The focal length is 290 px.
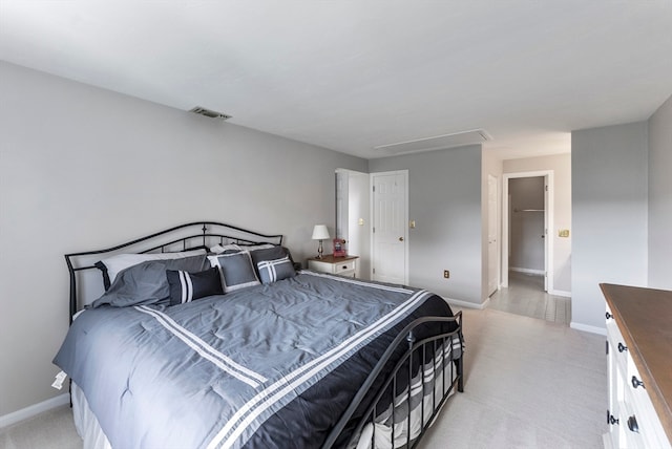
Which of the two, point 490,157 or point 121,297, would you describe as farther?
point 490,157

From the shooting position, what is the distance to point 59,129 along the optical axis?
7.06 feet

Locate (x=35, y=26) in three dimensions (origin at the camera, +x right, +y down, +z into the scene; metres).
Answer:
(-1.64, -1.08, 1.60)

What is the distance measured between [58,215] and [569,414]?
3.91 metres

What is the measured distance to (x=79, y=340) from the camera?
1830mm

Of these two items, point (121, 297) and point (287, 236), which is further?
point (287, 236)

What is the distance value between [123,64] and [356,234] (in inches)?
161

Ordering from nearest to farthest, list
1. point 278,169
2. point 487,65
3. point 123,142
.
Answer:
point 487,65
point 123,142
point 278,169

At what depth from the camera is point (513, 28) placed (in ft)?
5.24

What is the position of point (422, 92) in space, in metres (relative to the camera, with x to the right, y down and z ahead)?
(0.72, -1.09, 2.42)

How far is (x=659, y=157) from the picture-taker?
2729 millimetres

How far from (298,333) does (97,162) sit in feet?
6.95

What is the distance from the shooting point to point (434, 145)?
416cm

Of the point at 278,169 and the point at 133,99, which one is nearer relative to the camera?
the point at 133,99

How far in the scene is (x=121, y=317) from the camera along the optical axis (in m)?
1.85

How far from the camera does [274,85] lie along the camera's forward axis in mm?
2297

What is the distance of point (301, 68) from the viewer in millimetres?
2029

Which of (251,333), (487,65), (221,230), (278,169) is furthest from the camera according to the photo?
(278,169)

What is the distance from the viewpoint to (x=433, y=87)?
2322mm

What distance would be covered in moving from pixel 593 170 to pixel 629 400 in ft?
10.6

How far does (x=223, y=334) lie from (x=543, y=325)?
378cm

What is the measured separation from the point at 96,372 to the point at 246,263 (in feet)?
4.41

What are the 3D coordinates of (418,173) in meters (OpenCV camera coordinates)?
(1.33, -0.82, 4.73)
